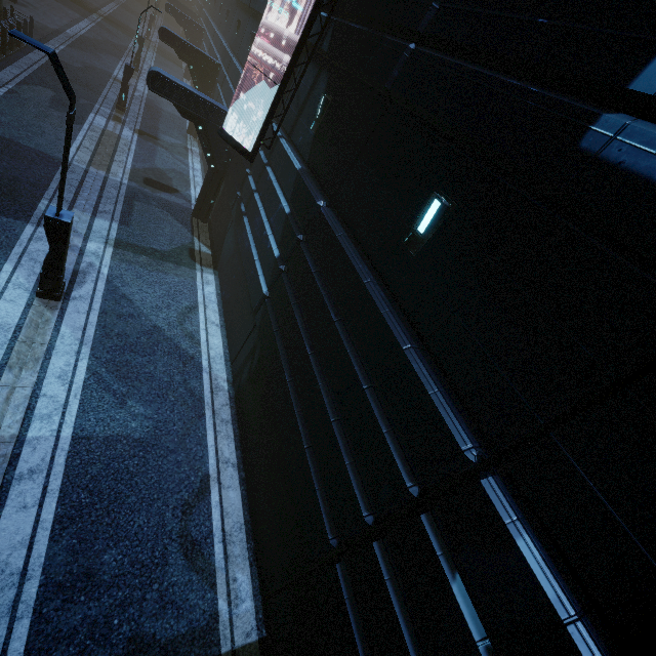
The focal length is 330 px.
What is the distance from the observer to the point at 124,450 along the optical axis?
720cm

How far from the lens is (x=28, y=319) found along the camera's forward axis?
8031 millimetres

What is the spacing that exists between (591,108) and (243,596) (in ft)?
30.4

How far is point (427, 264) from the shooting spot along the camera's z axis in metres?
4.82

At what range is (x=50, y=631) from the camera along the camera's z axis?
4.95 m

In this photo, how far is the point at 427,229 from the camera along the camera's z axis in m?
4.81

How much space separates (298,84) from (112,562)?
1225 centimetres

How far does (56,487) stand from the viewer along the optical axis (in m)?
6.15

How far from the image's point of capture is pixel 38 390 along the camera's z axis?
7.14 m

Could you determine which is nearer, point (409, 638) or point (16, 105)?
point (409, 638)

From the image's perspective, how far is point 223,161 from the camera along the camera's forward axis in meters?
14.2

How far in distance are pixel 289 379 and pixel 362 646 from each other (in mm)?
4296

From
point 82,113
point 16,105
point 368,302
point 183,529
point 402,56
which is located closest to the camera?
point 368,302

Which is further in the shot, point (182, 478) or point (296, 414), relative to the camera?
point (182, 478)

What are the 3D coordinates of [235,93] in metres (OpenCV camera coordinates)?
(-4.68, -11.80, 16.53)

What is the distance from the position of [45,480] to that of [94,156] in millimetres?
14612

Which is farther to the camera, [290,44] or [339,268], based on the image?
[290,44]

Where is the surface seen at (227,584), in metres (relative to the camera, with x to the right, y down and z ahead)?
(-2.01, 5.10, 6.52)

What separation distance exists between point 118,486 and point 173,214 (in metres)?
12.1

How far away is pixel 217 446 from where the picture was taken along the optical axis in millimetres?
8414

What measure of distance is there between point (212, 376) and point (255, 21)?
18322mm

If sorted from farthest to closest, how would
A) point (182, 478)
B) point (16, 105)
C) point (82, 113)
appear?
point (82, 113), point (16, 105), point (182, 478)

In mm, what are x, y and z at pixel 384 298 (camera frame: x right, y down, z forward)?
(926, -476, 5340)
